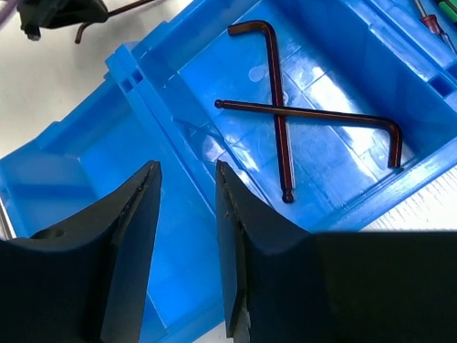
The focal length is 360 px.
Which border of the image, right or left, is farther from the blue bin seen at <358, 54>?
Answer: left
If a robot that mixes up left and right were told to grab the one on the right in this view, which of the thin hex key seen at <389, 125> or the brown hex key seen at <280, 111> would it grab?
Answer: the brown hex key
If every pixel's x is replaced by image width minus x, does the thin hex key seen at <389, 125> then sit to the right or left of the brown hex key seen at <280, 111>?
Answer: left
